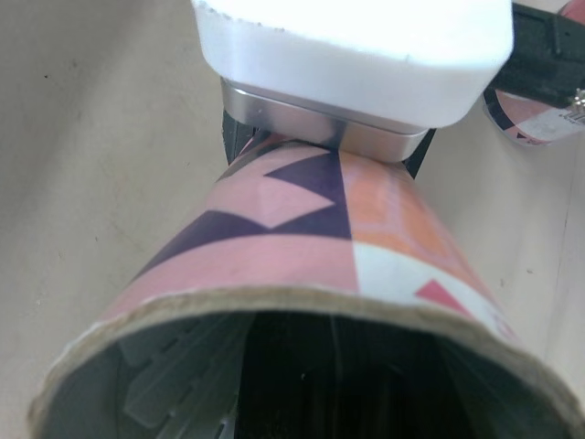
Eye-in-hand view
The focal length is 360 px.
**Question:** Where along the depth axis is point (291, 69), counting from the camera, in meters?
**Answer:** Its depth is about 0.055 m.

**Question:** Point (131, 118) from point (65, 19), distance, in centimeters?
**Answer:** That's roughly 5.7 cm.

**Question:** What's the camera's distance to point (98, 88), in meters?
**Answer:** Maybe 0.170 m.

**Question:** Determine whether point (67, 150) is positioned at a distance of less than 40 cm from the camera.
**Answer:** Yep

